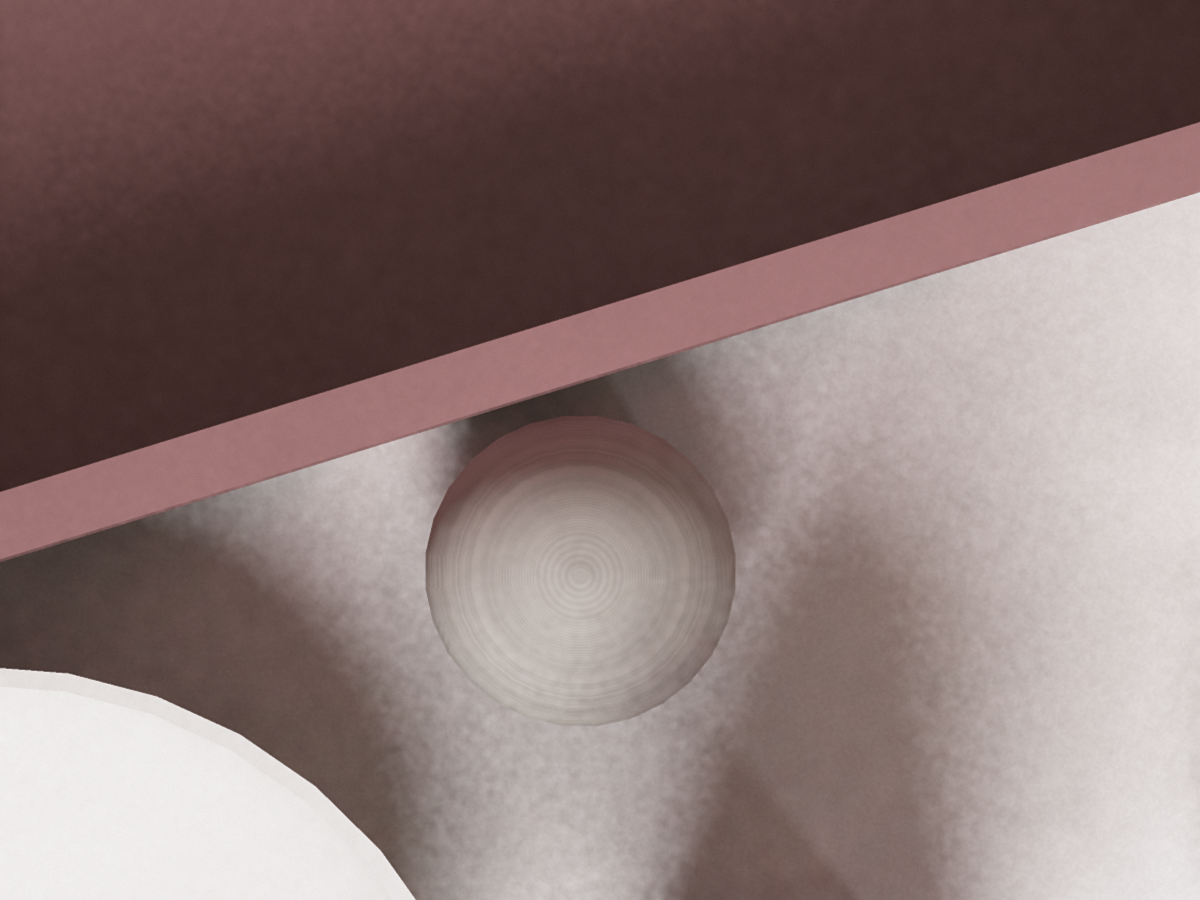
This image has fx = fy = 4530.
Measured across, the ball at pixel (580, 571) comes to 5.2cm.
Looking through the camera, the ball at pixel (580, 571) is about 74.6cm away.
